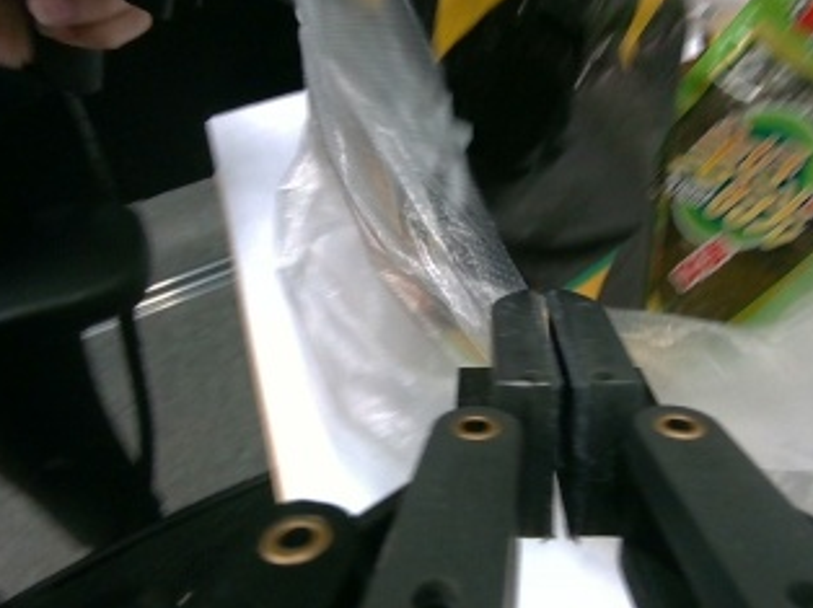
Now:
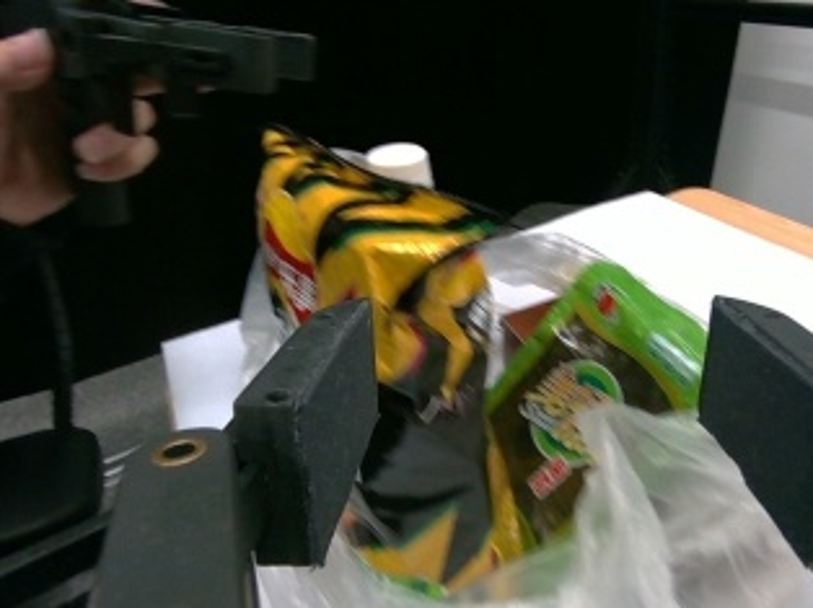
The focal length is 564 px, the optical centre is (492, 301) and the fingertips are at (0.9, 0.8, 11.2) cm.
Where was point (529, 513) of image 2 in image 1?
[671, 310]
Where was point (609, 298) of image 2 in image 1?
out of view
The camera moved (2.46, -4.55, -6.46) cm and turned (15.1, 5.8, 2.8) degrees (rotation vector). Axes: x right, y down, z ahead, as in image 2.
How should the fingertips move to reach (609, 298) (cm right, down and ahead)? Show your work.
Same point in image 1: out of view, so can't triangulate
Depth by eye ≈ 27.7 cm
Right of the camera = (x − centre x) × depth ÷ focal length = (609 − 492) × 27.7 ÷ 564 = 5.7 cm
Down from the camera = (y − centre y) × depth ÷ focal length = (298 − 301) × 27.7 ÷ 564 = -0.1 cm
Offset = (right, down, depth) − fingertips = (5.7, -0.1, 27.7) − (0.9, 0.8, 11.2) = (4.8, -0.9, 16.5) cm
Between the fingers? no
